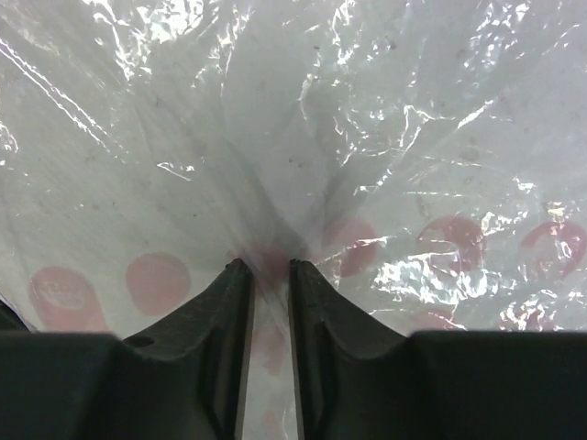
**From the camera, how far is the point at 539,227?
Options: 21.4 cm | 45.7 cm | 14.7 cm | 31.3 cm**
14.7 cm

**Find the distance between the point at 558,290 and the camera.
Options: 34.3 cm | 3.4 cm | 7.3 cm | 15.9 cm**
15.9 cm

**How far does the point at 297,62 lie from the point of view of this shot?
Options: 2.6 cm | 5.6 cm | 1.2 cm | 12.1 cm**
12.1 cm

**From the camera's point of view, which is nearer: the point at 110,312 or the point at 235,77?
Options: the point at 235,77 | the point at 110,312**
the point at 235,77

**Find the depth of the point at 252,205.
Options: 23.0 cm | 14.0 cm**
14.0 cm

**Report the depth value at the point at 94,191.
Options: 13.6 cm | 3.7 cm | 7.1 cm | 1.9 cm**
13.6 cm

